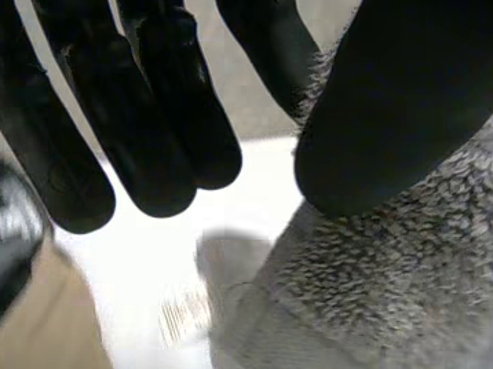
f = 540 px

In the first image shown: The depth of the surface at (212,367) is 33.5 centimeters.
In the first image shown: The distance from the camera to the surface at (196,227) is 50.8 centimeters.
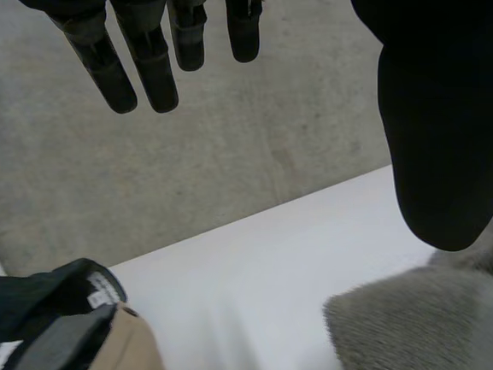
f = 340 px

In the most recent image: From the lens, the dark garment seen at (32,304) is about 31.7 centimeters away.
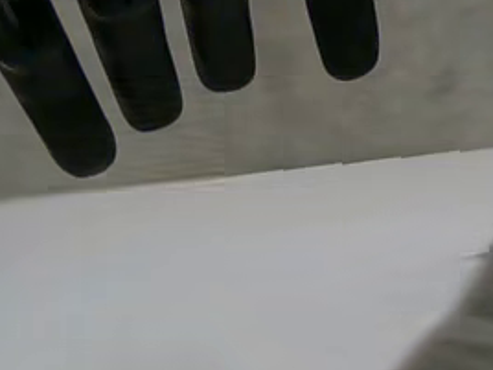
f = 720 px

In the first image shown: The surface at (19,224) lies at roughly 44.7 centimeters from the camera.
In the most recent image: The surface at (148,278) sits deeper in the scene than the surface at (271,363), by 11.2 centimeters.
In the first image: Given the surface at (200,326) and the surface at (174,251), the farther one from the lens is the surface at (174,251).
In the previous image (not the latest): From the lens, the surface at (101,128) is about 65.3 centimeters away.
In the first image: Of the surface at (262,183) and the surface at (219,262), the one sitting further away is the surface at (262,183).
